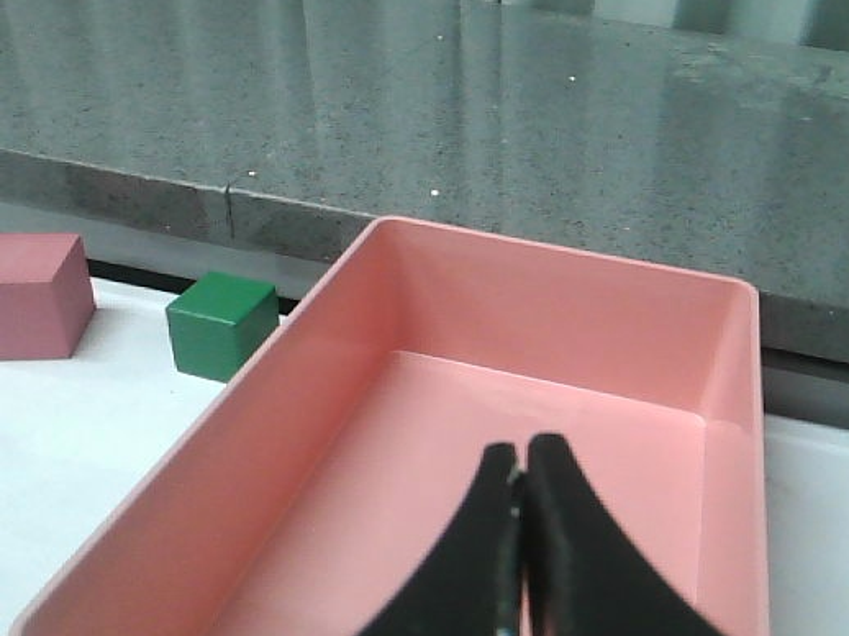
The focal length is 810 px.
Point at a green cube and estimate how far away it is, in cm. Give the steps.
Location: (223, 315)
Opposite edges: (208, 378), (231, 276)
Size in the image = √((231 - 208)² + (378 - 276)²) = 105 px
Real size ≈ 6.7 cm
Distance from the camera = focal length · real size / size in the image = 810 · 6.7 / 105 = 51.7 cm
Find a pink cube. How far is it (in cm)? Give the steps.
Location: (45, 286)
Opposite edges: (47, 233), (47, 358)
Size in the image = 358 - 233 = 125 px
Real size ≈ 8.1 cm
Distance from the camera = focal length · real size / size in the image = 810 · 8.1 / 125 = 52.5 cm
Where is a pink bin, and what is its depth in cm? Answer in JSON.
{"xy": [443, 343], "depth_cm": 54.5}
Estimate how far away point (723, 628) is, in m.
0.33
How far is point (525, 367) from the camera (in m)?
0.54
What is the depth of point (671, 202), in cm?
59.1
